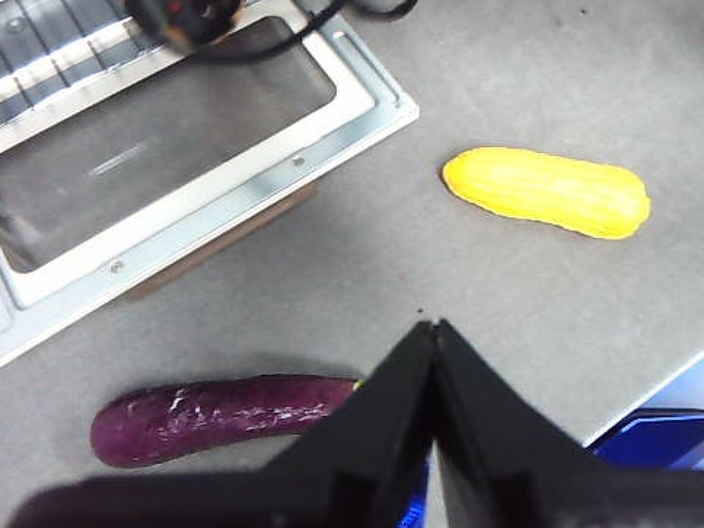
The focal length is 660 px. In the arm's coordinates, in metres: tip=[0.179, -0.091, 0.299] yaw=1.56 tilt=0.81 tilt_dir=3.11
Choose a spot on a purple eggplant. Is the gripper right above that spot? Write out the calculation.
Purple eggplant: at (156, 425)
Where the gripper would land: (429, 477)
Gap right in the image ≈ -0.148 m
Gap up in the image ≈ 0.024 m
Image right, in the arm's axes = (cos(yaw), sin(yaw)) = (cos(1.56), sin(1.56)) = (0.011, 1.000)
Image up, in the arm's axes = (-sin(yaw), cos(yaw)) = (-1.000, 0.011)
Move = gap right × image right + gap up × image up = -0.148 × (0.011, 1.000) + 0.024 × (-1.000, 0.011) = (-0.026, -0.148) m
Goal = tip + move = (0.179, -0.091) + (-0.026, -0.148) = (0.153, -0.239) m
Distance to move = √((-0.026)² + (-0.148)²) = 0.150 m
Lined up (within 0.02 m)? 0.150 ≥ 0.02, so no
